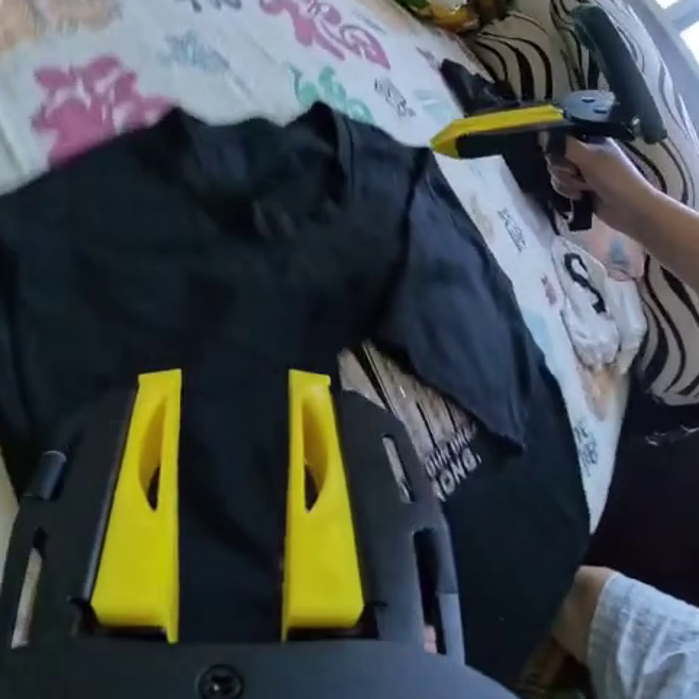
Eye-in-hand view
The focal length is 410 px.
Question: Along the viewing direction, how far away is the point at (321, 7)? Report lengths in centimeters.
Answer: The camera is 53.7 cm from the point at (321, 7).

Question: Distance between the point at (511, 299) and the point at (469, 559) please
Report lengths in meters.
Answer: 0.312 m

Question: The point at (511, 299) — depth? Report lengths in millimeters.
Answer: 516 mm, roughly.

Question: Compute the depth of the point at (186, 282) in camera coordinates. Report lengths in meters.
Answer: About 0.255 m from the camera.

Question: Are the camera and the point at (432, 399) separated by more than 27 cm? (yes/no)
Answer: Yes

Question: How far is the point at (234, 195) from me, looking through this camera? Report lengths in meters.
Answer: About 0.296 m from the camera.

